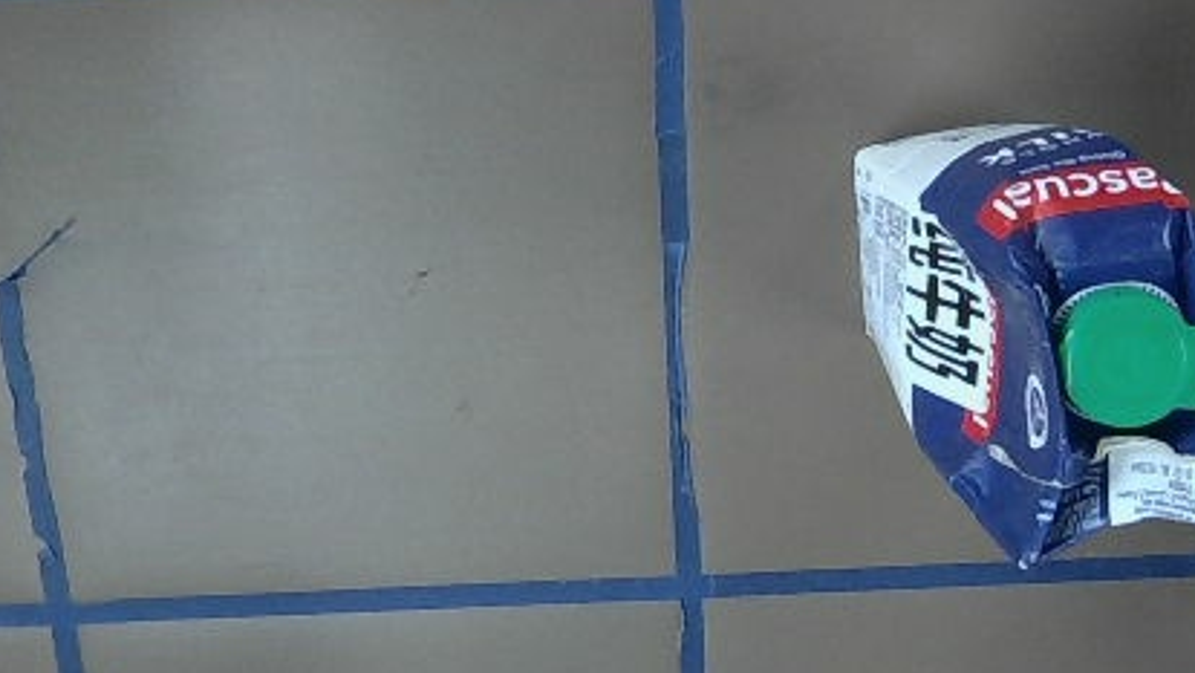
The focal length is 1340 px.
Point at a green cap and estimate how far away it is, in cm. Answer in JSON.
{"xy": [1135, 362], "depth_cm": 30.2}
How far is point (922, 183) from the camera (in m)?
0.39
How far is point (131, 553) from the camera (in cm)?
51.3
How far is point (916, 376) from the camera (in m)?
0.39
